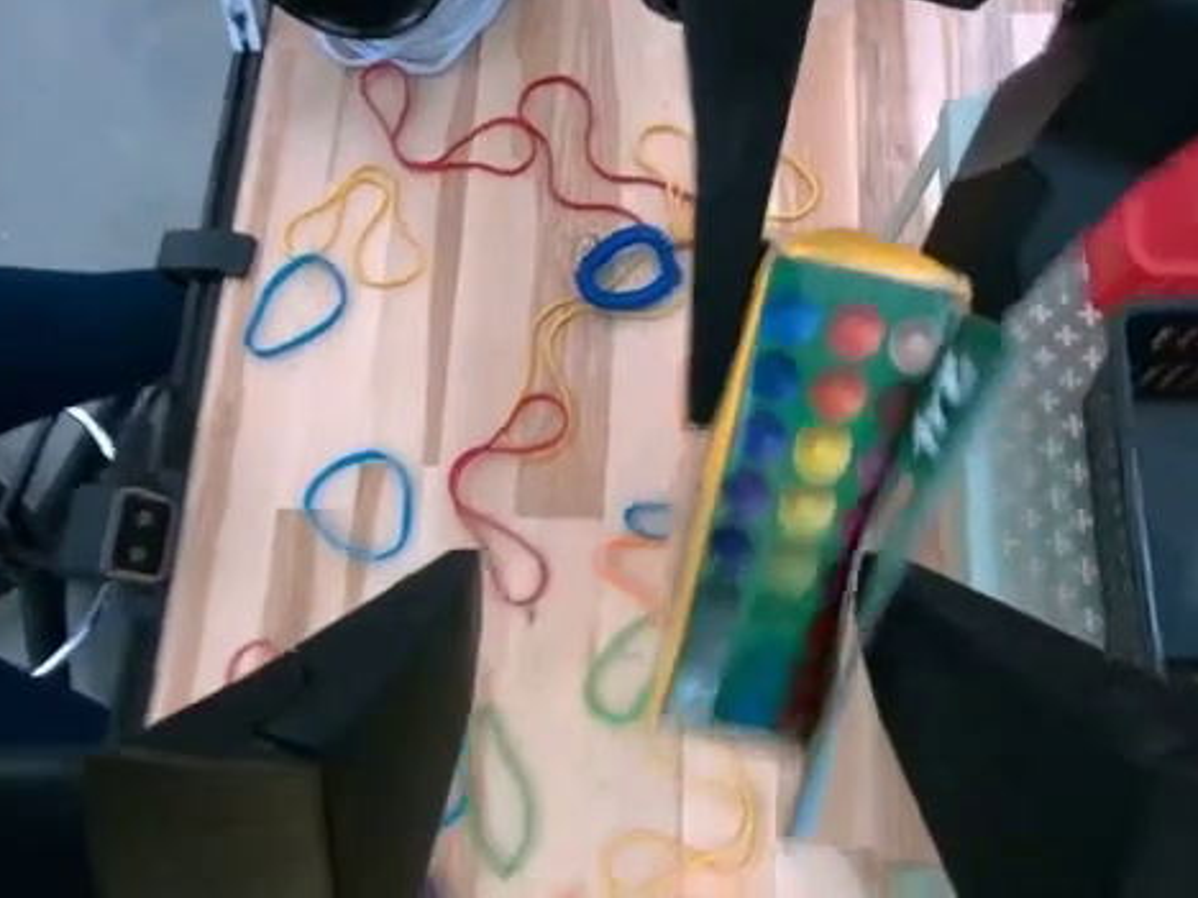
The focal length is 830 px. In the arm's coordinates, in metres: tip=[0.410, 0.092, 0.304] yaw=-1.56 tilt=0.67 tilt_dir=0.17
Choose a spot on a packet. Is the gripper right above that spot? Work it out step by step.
Packet: pixel (810, 464)
Going straight down, the gripper lands at: (677, 590)
Error right in the image ≈ 0.018 m
Error up in the image ≈ 0.016 m
Image right, in the arm's axes = (cos(yaw), sin(yaw)) = (cos(-1.56), sin(-1.56)) = (0.011, -1.000)
Image up, in the arm's axes = (-sin(yaw), cos(yaw)) = (1.000, 0.011)
Move = error right × image right + error up × image up = 0.018 × (0.011, -1.000) + 0.016 × (1.000, 0.011) = (0.016, -0.018) m
Goal = tip + move = (0.410, 0.092) + (0.016, -0.018) = (0.426, 0.074) m
Length of the move = √(0.016² + (-0.018)²) = 0.024 m
Lined up (within 0.02 m)? 0.024 ≥ 0.02, so no
